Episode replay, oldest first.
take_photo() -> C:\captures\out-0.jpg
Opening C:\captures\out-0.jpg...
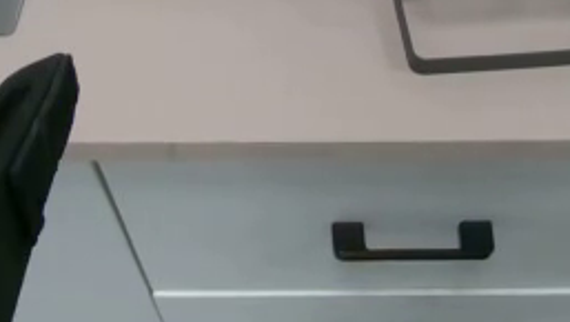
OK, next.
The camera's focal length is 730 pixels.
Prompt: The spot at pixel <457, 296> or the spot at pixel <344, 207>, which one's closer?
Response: spot at pixel <344, 207>

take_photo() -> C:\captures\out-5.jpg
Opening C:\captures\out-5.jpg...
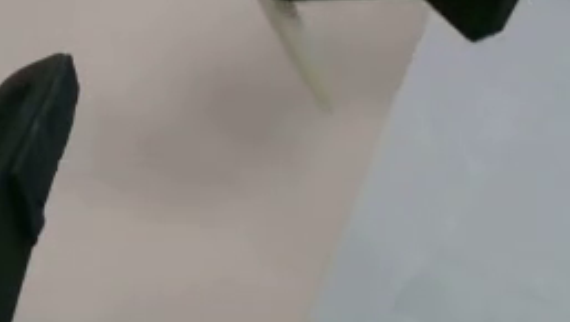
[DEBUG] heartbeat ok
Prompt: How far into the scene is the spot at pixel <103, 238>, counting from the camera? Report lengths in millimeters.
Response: 467

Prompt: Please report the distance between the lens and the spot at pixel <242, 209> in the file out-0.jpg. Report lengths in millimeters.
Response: 393

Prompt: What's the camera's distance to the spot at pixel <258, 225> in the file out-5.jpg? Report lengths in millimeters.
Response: 504

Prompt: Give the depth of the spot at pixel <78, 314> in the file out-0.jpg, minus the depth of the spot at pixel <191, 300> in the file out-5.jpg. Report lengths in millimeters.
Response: 85

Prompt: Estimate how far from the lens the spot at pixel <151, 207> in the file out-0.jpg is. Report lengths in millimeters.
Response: 394

